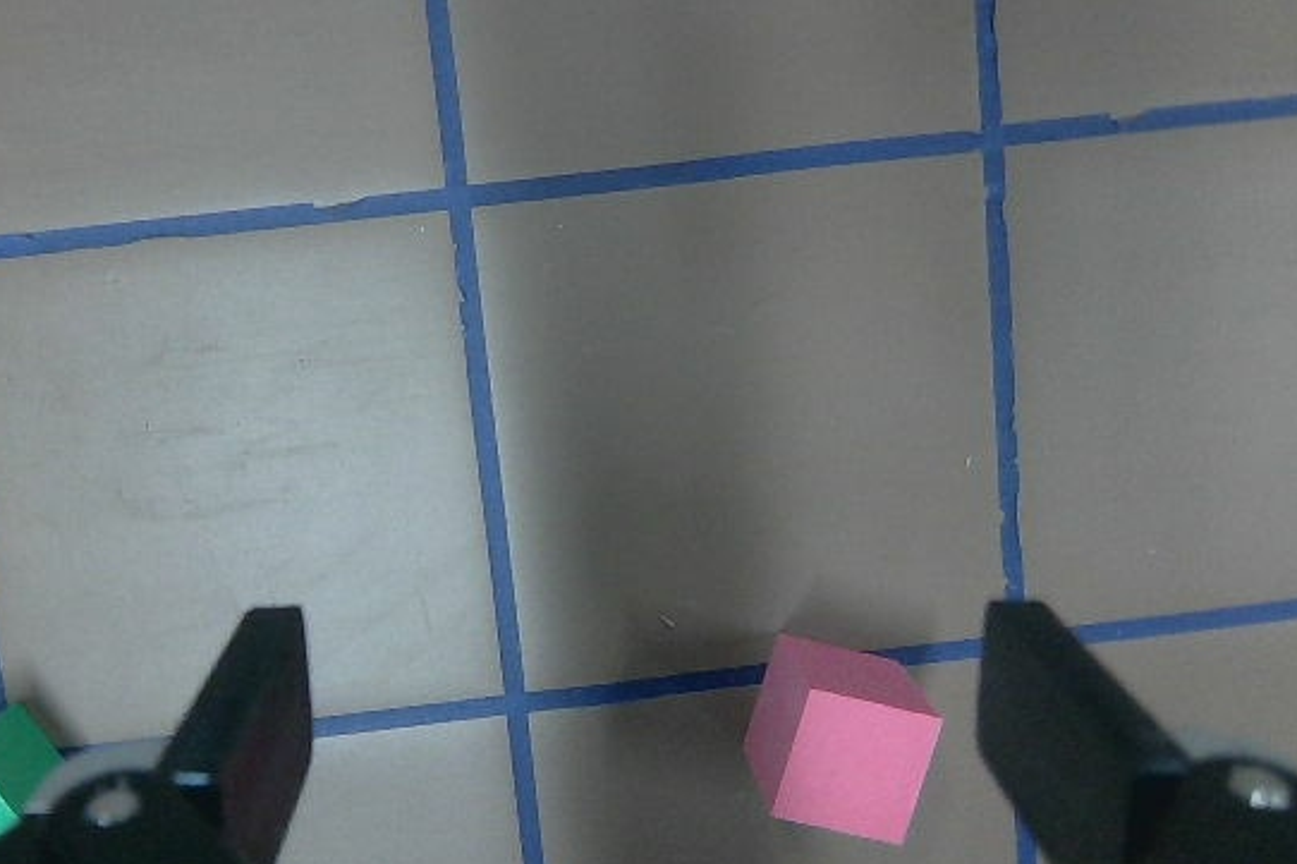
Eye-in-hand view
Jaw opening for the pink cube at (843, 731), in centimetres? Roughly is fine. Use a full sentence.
Measured across, the pink cube at (843, 731) comes to 8 cm.
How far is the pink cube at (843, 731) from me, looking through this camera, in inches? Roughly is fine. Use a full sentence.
The distance between the lens and the pink cube at (843, 731) is 19 in.
